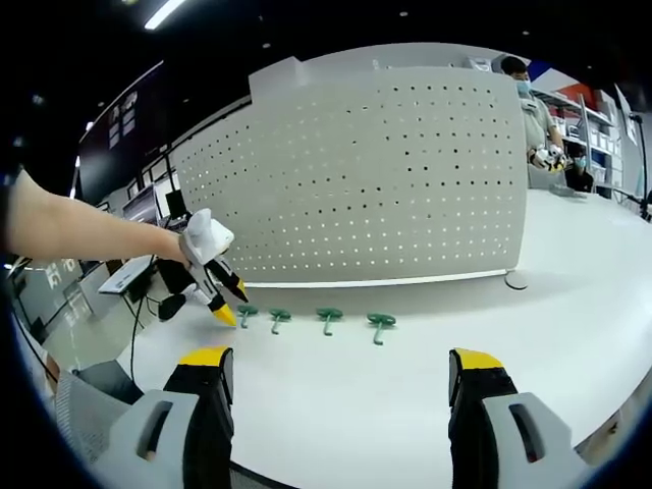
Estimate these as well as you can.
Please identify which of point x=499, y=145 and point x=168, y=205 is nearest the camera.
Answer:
point x=499, y=145
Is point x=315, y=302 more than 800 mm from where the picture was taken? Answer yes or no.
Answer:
no
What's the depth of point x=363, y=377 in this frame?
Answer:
228 mm
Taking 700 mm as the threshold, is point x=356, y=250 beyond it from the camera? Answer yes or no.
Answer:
no
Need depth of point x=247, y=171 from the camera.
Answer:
354 mm
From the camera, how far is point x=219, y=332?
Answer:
341 mm
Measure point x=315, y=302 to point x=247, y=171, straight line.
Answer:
274 mm
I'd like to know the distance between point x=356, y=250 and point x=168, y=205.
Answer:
2889 mm
